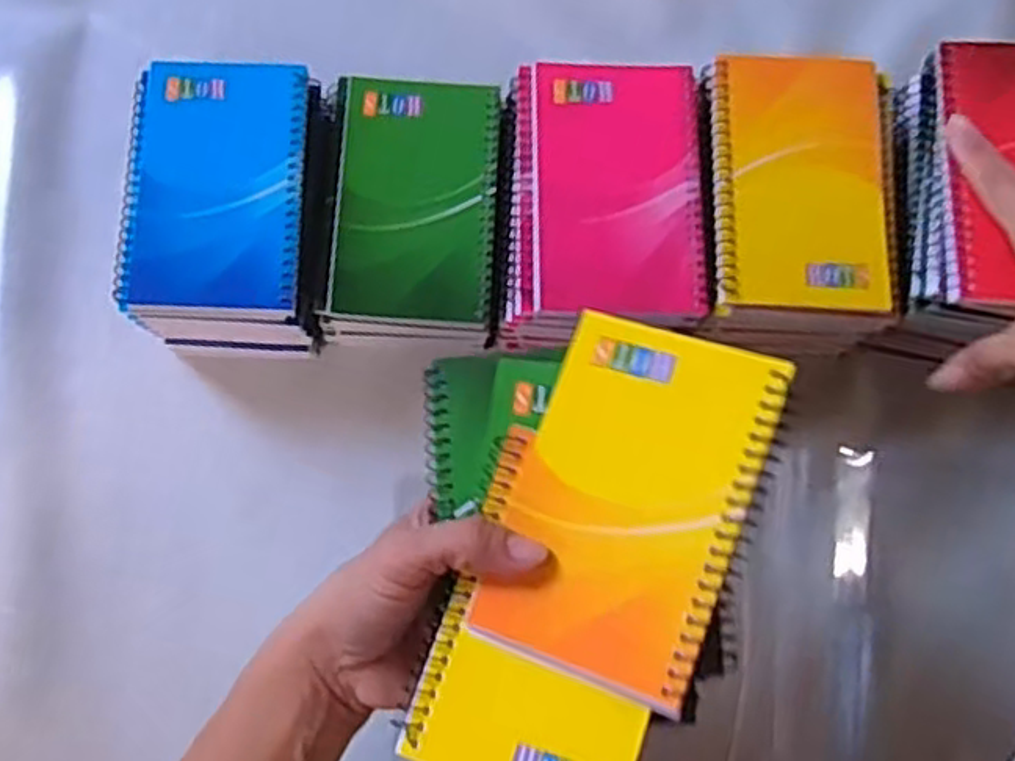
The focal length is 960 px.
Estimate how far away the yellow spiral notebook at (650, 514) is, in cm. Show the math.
Edge pixels: (679, 333), (563, 671)
Real size ≈ 13.3 cm
Size in the image = √((679 − 563)² + (671 − 333)²) = 357 px
Distance from the camera = focal length × real size ÷ size in the image = 960 × 13.3 ÷ 357 = 35.8 cm
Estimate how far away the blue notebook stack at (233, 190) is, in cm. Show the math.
Edge pixels: (224, 62), (224, 353)
Real size ≈ 15.5 cm
Size in the image = 353 − 62 = 291 px
Distance from the camera = focal length × real size ÷ size in the image = 960 × 15.5 ÷ 291 = 51.1 cm
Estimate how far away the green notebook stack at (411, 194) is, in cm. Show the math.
Edge pixels: (421, 81), (404, 337)
Real size ≈ 14.0 cm
Size in the image = √((421 − 404)² + (337 − 81)²) = 257 px
Distance from the camera = focal length × real size ÷ size in the image = 960 × 14.0 ÷ 257 = 52.3 cm
